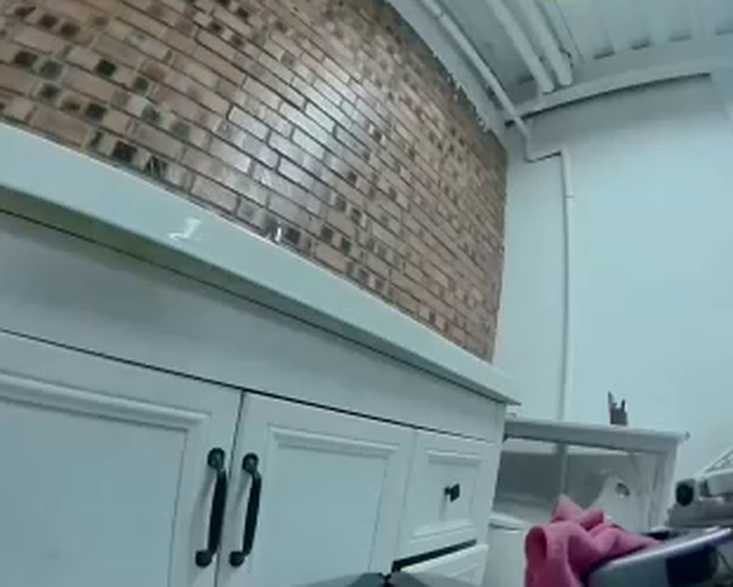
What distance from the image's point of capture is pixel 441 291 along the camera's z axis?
1477 millimetres

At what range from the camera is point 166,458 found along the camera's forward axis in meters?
0.278

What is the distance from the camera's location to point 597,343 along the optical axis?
57.99 inches

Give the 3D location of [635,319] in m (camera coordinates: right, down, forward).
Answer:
(1.220, 0.059, 1.412)

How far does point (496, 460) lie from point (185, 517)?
25.94 inches

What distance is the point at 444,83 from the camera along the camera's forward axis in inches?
70.14

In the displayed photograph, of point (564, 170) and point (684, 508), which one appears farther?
point (564, 170)

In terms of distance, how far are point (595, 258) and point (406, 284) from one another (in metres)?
1.059

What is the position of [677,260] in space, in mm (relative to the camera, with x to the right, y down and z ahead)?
(1432, -235, 1388)

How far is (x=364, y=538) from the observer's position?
417mm

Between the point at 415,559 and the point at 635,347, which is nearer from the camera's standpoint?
the point at 415,559

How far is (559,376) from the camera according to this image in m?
1.506

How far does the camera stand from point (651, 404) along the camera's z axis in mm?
1218

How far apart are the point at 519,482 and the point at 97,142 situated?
1.826 m

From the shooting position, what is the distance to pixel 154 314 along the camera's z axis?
29.6 centimetres

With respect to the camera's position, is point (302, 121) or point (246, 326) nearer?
point (246, 326)

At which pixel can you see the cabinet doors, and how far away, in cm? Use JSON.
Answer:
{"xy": [154, 515], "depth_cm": 25.5}

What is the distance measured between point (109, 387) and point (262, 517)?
20.9cm
